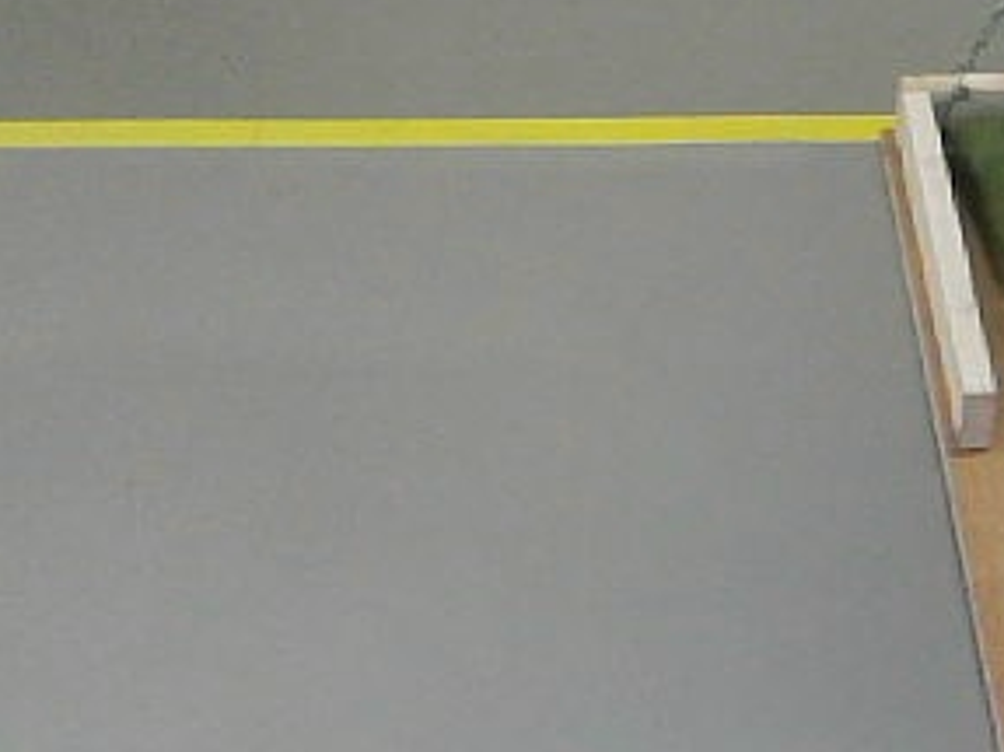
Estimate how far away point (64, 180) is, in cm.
210.8
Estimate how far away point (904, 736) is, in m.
1.55
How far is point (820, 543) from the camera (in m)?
1.70
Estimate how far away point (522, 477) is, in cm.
176.5
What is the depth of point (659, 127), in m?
2.15
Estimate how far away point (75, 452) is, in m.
1.80
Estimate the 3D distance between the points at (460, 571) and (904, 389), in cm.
52.2
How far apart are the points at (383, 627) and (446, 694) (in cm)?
10.1
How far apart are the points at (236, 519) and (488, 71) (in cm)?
78.9
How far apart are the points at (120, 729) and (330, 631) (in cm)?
20.9
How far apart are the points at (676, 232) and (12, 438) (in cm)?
77.8
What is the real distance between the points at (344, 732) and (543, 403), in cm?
45.6
